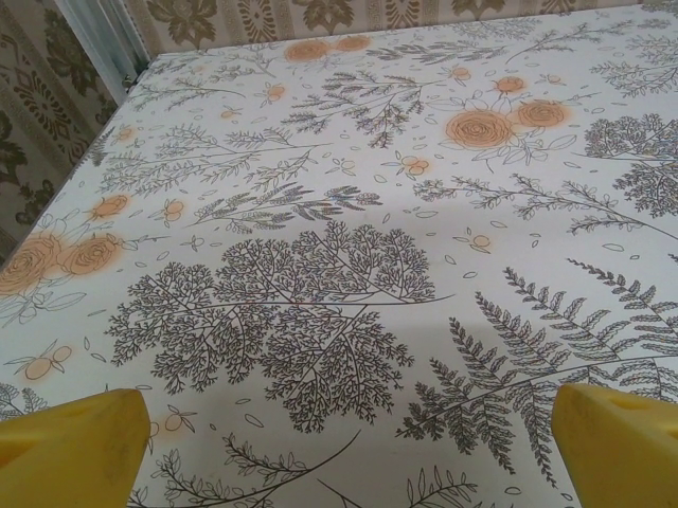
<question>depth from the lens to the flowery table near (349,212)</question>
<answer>22.7 centimeters.</answer>
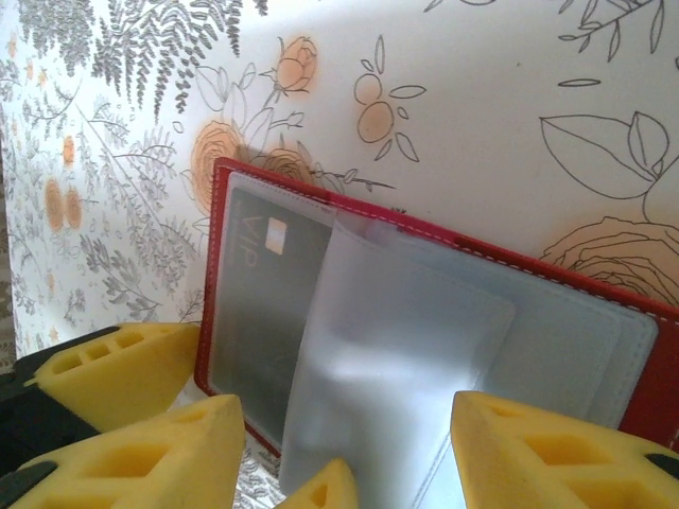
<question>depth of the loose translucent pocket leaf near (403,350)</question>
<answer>11.2 centimeters.</answer>
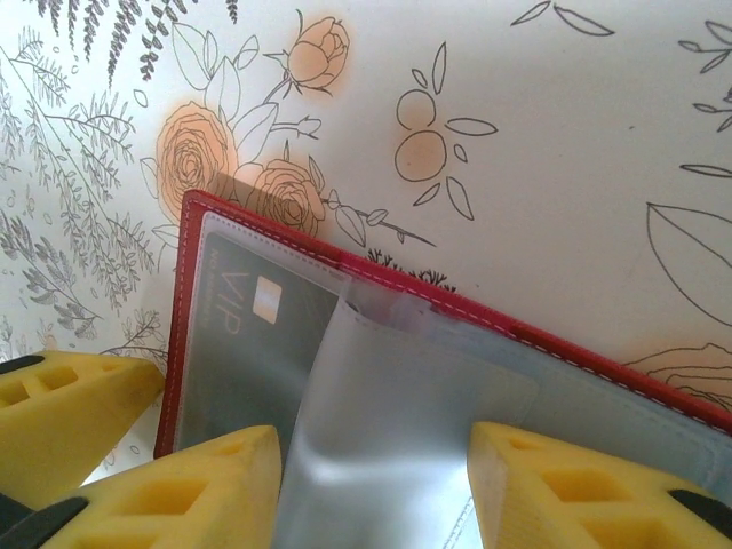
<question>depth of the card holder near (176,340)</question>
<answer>14.9 centimeters.</answer>
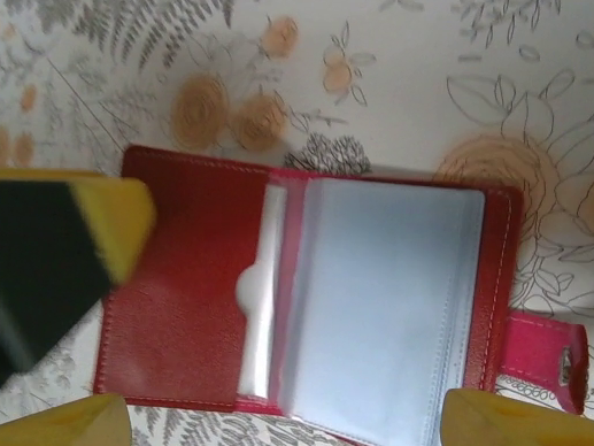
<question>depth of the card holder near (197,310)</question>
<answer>18.0 centimeters.</answer>
